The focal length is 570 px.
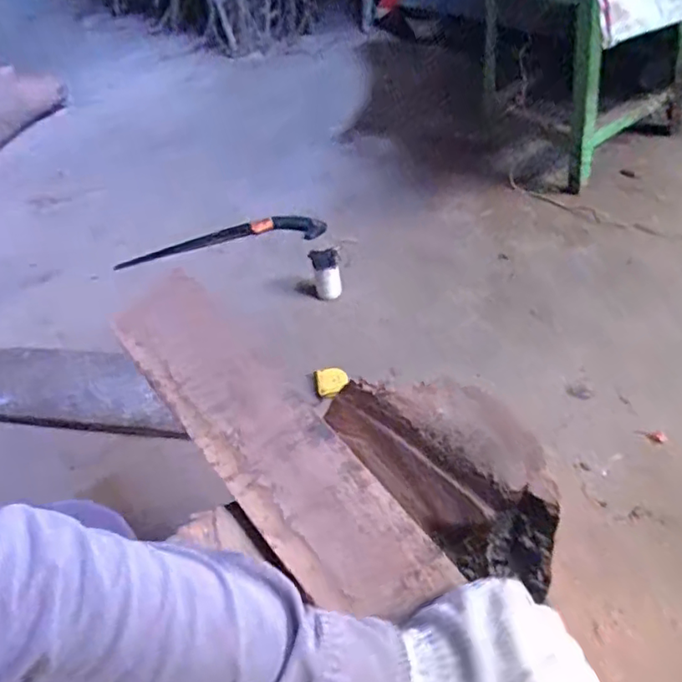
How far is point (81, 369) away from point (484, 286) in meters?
0.86

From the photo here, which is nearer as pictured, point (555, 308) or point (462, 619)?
point (462, 619)

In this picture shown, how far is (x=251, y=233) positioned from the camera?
1.44m

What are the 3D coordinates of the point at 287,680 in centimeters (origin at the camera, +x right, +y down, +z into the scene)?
(-3.1, 19.7, 33.2)

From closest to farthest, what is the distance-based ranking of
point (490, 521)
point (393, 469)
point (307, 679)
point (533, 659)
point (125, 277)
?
point (307, 679)
point (533, 659)
point (490, 521)
point (393, 469)
point (125, 277)

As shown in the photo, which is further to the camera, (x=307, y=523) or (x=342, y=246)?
(x=342, y=246)

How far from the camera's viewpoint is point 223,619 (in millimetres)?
327

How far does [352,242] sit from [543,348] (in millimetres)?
501

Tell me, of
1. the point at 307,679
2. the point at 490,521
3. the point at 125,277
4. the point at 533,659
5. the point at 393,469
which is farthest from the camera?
the point at 125,277

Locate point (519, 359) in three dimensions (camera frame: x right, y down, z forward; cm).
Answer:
(39.9, 4.2, 127.9)

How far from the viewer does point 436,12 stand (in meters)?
2.12

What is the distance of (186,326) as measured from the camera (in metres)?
1.33

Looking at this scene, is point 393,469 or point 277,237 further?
point 277,237

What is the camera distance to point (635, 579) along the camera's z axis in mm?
790

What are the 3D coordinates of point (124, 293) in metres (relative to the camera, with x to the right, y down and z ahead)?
(-0.537, -0.117, 1.419)

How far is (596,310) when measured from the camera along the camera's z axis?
123.8 cm

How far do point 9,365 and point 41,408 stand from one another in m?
0.18

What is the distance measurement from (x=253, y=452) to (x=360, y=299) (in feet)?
2.69

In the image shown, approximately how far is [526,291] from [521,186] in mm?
324

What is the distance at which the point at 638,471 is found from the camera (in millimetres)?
883

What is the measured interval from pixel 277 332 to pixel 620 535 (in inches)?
32.71

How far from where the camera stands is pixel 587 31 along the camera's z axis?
1.16 metres

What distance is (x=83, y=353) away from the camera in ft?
3.79
